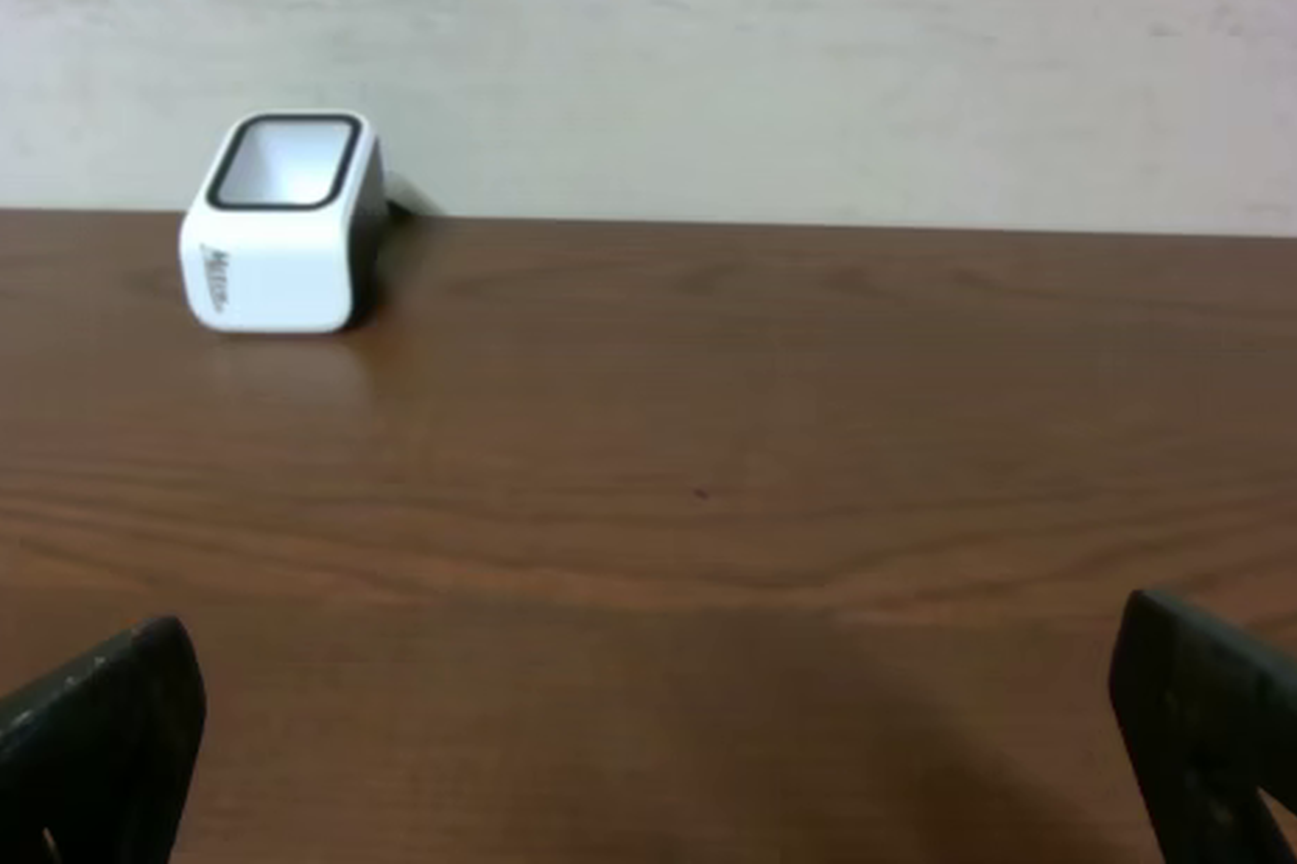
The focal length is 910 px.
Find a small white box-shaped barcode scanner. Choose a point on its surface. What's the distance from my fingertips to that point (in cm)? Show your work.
Where the fingertips would meet: at (635, 690), depth ≈ 9.5 cm
Small white box-shaped barcode scanner: at (283, 225), depth ≈ 46.1 cm
Forward = object depth - fingertip depth = 46.1 - 9.5 = 36.6 cm
Right of the fingertips ≈ -18.0 cm
Down from the fingertips ≈ -10.2 cm
Distance = sqrt(forward^2 + right^2 + down^2) = sqrt(36.6^2 + (-18.0)^2 + (-10.2)^2) = 42.0 cm
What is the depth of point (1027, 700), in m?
0.289
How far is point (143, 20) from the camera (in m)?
0.569
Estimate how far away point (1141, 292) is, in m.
0.536
